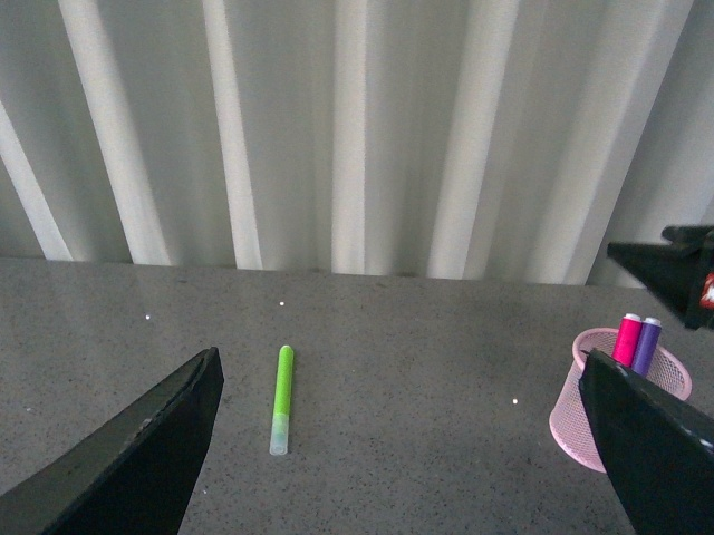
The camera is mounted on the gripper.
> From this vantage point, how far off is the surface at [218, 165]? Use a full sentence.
The distance between the lens and the surface at [218, 165] is 613 mm.
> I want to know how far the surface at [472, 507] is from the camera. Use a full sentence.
The depth at the surface at [472, 507] is 364 mm.
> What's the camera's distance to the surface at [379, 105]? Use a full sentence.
In camera coordinates, the surface at [379, 105] has a depth of 537 mm.
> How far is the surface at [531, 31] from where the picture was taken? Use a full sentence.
From the viewpoint of this photo, the surface at [531, 31] is 493 mm away.
